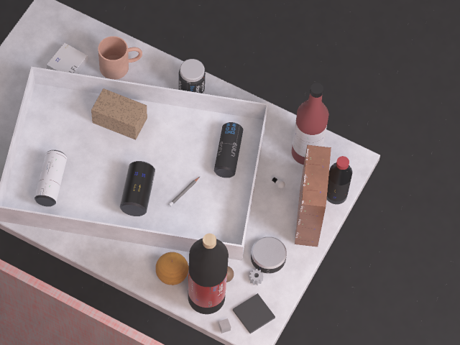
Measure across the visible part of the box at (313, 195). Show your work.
Real span ≈ 6.1 cm
Opposite edges: (300, 194), (326, 197)
Span in pixels = sqrt((326 - 300)^2 + (197 - 194)^2) = 26 px
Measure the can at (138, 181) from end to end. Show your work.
Real span ≈ 13.3 cm
Opposite edges: (131, 215), (143, 161)
Span in pixels = sqrt((143 - 131)^2 + (215 - 161)^2) = 55 px
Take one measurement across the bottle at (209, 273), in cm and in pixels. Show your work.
Real span ≈ 8.6 cm
Opposite edges: (188, 273), (226, 274)
Span in pixels = sqrt((226 - 188)^2 + (274 - 273)^2) = 38 px
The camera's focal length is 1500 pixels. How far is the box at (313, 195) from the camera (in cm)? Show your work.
Distance from the camera = focal length * real span / span in pixels = 1500 * 6.1 / 26 = 351.9 cm
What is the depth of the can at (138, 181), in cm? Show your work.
Distance from the camera = focal length * real span / span in pixels = 1500 * 13.3 / 55 = 362.7 cm
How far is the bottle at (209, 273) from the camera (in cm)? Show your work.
Distance from the camera = focal length * real span / span in pixels = 1500 * 8.6 / 38 = 339.5 cm
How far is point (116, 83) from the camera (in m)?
3.740
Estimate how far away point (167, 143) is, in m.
3.735
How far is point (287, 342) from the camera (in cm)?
421.5
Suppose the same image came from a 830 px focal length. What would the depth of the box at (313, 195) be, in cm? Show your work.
Distance from the camera = focal length * real span / span in pixels = 830 * 6.1 / 26 = 194.7 cm
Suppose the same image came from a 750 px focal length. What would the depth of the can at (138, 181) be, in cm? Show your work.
Distance from the camera = focal length * real span / span in pixels = 750 * 13.3 / 55 = 181.4 cm
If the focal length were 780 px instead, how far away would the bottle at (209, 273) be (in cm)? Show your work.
Distance from the camera = focal length * real span / span in pixels = 780 * 8.6 / 38 = 176.5 cm
